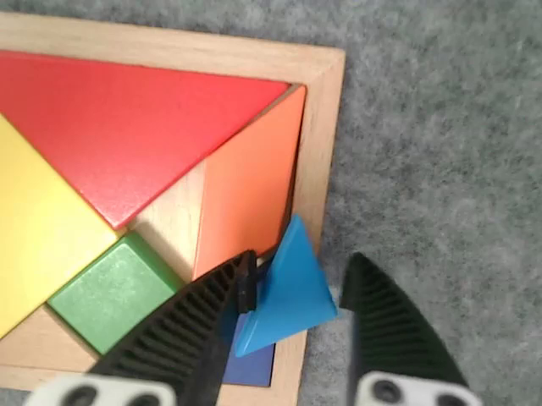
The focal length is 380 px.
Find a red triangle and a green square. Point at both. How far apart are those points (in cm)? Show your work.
Red triangle: pixel (145, 127), depth ≈ 11.1 cm
Green square: pixel (114, 299), depth ≈ 12.3 cm
Gap across the image ≈ 5.5 cm
Depth gap = 12.3 - 11.1 = 1.2 cm
Total distance = √(gap across the image² + depth gap²) = √(5.5² + 1.2²) = 5.6 cm
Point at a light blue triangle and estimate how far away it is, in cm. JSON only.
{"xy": [292, 288], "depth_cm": 11.1}
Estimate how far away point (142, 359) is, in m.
0.082
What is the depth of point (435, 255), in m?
0.127
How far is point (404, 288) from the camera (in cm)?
13.0
